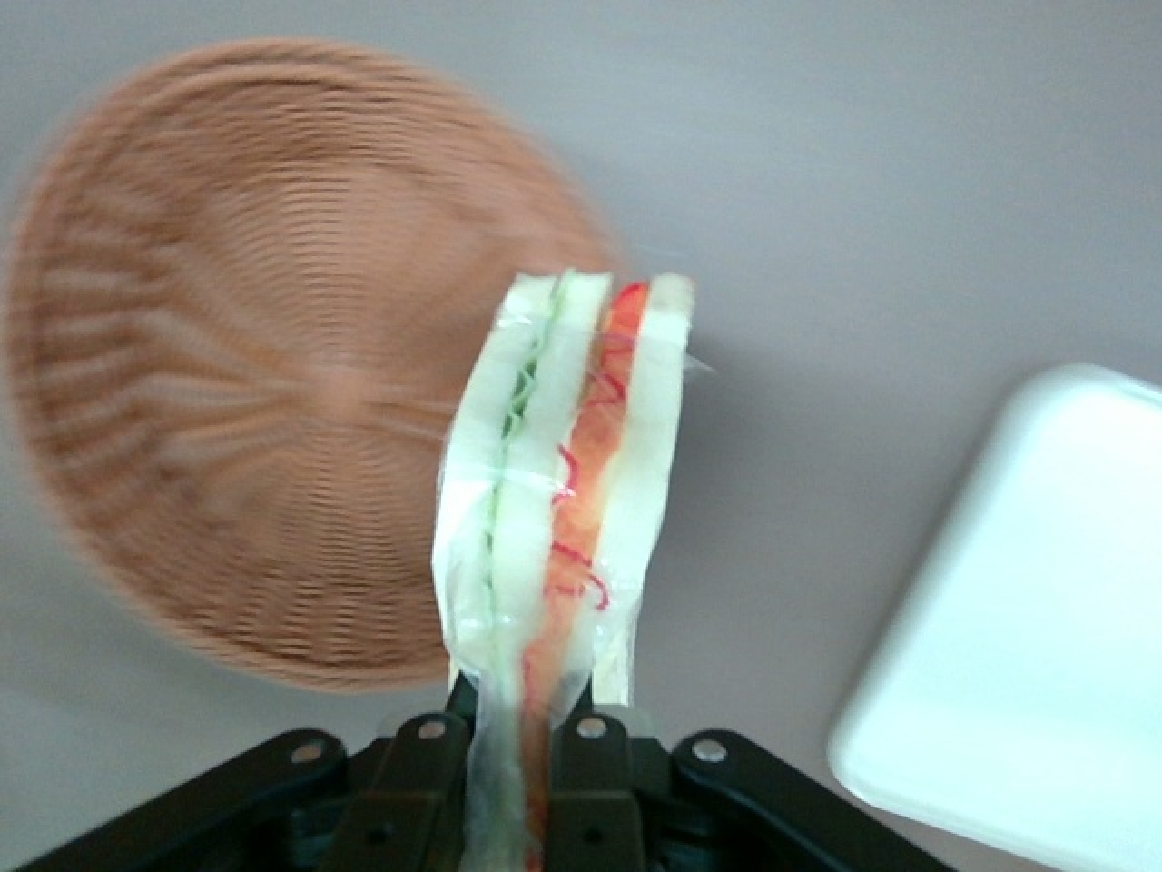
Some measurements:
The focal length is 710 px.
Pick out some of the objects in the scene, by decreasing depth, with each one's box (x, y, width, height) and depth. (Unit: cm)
white plastic tray: [830, 367, 332, 505]; 39.3 cm
brown wicker basket: [7, 40, 603, 650]; 34.7 cm

